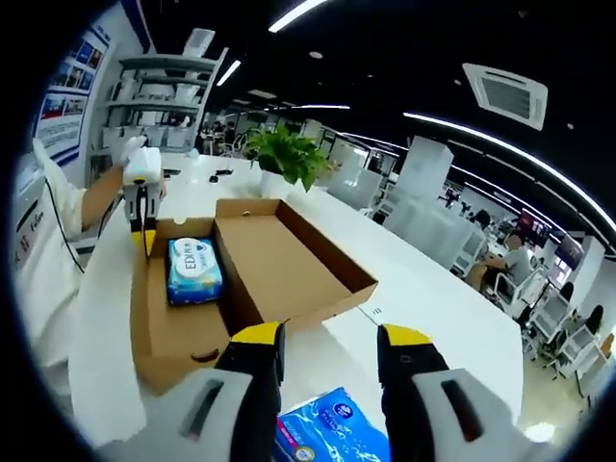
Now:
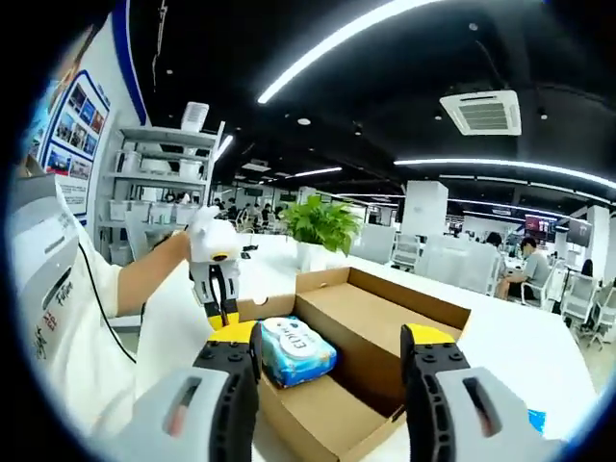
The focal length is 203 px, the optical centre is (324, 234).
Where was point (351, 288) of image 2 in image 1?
[275, 221]
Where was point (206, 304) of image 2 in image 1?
[131, 221]
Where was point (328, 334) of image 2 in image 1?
[224, 262]
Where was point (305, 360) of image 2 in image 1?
[189, 281]
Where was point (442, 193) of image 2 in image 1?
[446, 158]
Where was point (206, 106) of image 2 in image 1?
[212, 32]
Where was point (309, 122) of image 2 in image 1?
[321, 56]
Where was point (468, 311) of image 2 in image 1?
[373, 280]
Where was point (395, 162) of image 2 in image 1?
[405, 113]
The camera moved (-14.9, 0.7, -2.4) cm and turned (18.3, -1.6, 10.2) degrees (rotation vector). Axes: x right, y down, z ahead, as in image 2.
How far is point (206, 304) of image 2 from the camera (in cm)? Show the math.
Same point in image 1: (131, 221)
Lens distortion: too large to triangulate
Depth by eye ≈ 24.8 cm
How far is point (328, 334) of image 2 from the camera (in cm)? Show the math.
Same point in image 1: (224, 262)
Lens distortion: too large to triangulate
Depth by eye ≈ 30.3 cm
